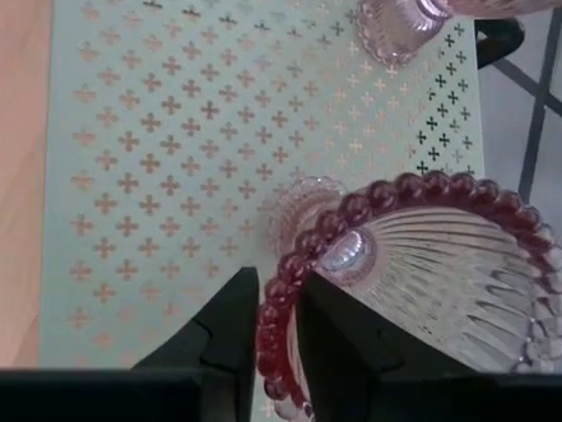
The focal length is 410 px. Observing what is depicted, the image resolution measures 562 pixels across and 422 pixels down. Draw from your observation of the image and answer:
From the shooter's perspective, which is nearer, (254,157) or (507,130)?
(254,157)

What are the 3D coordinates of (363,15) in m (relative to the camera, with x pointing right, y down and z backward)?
(0.039, -0.093, -0.201)

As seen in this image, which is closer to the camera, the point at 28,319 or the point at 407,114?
the point at 407,114

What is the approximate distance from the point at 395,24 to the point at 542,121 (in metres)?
2.002

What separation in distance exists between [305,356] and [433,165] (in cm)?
15.1

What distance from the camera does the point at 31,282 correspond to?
9.41 inches

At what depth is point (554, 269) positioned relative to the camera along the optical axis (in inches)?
4.57

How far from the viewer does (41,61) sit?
0.256 metres

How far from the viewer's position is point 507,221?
0.372ft

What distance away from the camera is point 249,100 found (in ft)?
0.562

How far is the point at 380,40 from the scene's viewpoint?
200 mm

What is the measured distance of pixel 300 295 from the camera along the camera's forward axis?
0.095 metres

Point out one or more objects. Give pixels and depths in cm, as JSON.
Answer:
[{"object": "pink stemmed cup", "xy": [435, 288], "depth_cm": 13.2}]

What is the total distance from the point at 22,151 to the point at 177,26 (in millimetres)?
153

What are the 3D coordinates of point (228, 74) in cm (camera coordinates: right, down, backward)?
(-2.2, -5.6, -16.8)

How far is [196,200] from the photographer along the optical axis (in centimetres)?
15.6

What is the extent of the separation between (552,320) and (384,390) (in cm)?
8.6

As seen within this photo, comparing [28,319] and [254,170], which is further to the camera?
[28,319]
